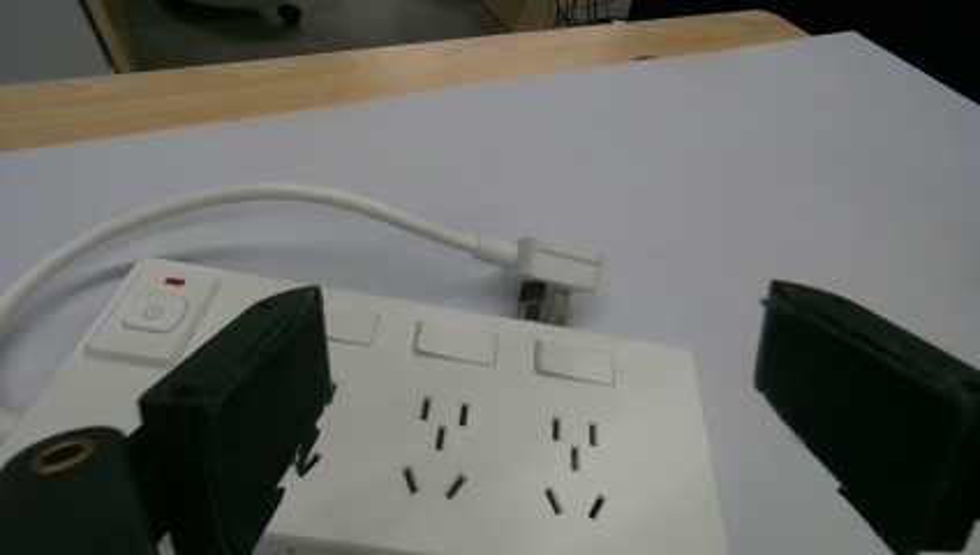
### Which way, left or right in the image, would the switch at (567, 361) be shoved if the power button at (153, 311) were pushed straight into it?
right

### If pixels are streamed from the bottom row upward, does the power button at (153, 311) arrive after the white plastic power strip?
yes

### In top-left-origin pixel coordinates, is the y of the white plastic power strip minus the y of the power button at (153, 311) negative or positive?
positive

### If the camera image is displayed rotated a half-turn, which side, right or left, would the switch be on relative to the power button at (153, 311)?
left

